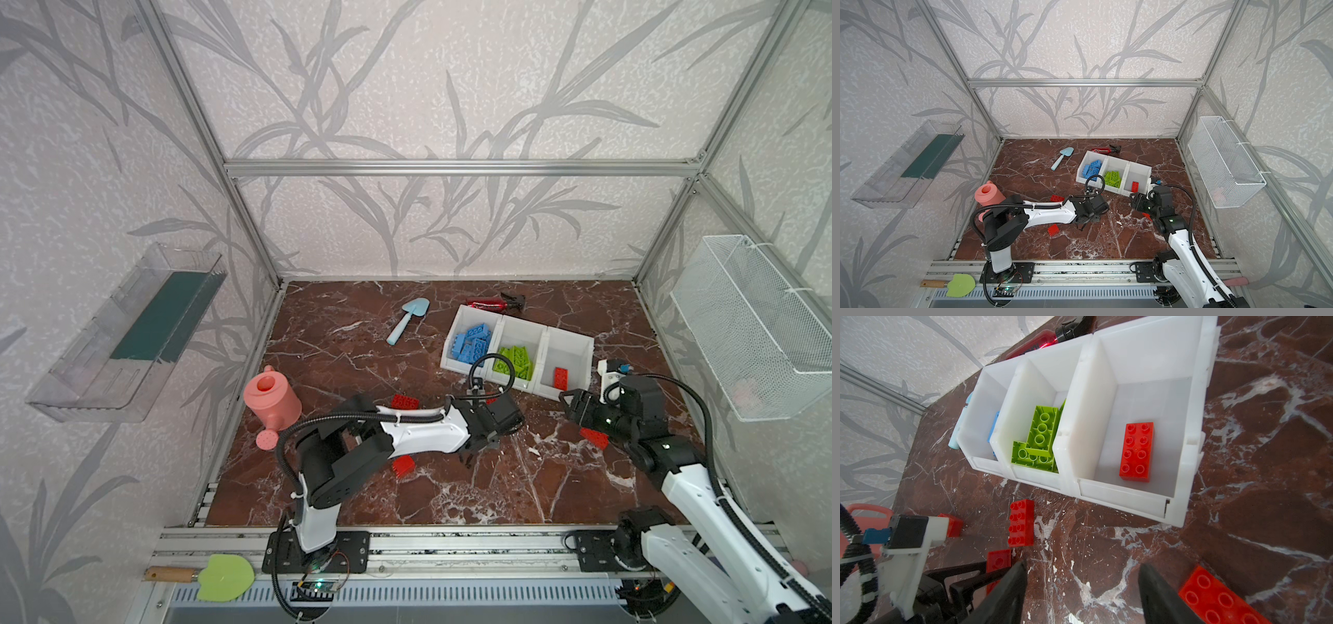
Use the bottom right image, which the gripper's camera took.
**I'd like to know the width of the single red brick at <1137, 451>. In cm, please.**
Looks like 3.2 centimeters.

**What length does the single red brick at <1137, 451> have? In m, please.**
It comes to about 0.066 meters.

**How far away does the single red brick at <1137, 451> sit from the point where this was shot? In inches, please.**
7.9 inches or so.

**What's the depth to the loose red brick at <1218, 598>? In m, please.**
Roughly 0.135 meters.

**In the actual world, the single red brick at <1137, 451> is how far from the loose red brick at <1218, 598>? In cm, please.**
Best guess: 13.9 centimeters.

